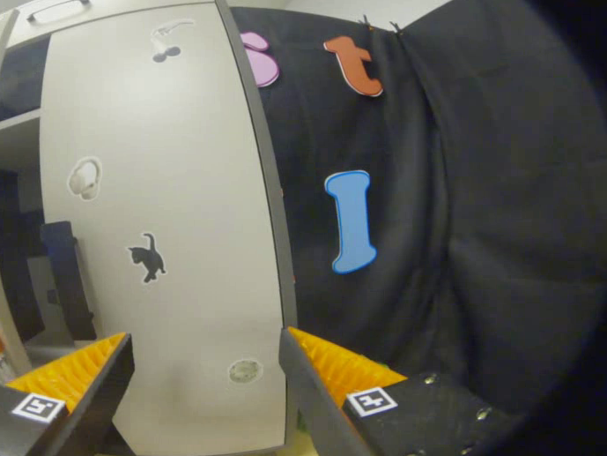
[request] Can you tell me which is farther away, the surface at column 233, row 394 or the surface at column 388, row 221?
a. the surface at column 233, row 394 b. the surface at column 388, row 221
[reply] b.
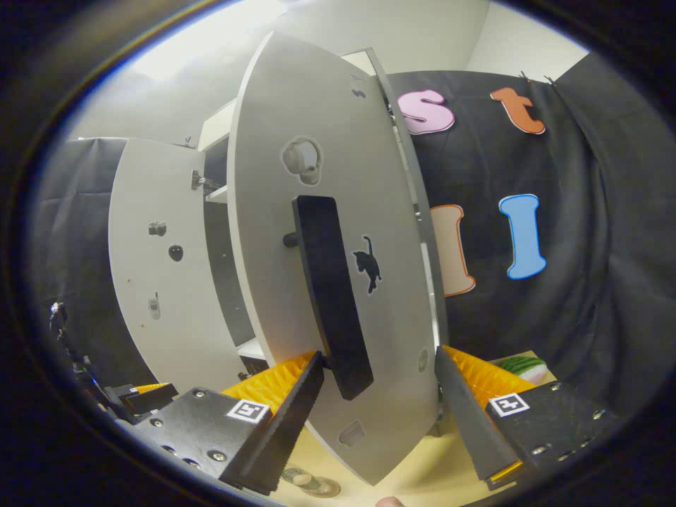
[request] Can you tell me which is farther away, the surface at column 459, row 236 or the surface at column 238, row 257?
a. the surface at column 238, row 257 b. the surface at column 459, row 236
[reply] b.
